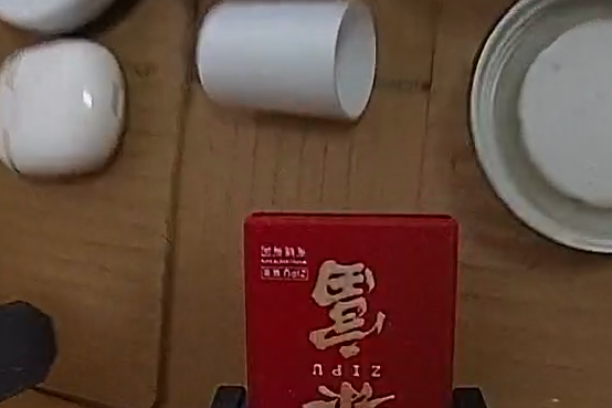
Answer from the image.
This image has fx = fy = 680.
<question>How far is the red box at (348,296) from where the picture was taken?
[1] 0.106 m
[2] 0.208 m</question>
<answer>1</answer>
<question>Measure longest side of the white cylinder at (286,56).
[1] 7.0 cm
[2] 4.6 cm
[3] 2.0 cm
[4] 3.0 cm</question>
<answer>2</answer>
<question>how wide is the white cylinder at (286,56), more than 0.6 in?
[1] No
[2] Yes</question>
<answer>2</answer>
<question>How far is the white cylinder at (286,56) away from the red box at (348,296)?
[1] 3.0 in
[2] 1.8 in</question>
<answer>1</answer>
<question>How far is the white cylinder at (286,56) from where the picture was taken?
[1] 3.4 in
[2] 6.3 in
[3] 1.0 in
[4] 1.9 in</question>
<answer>2</answer>
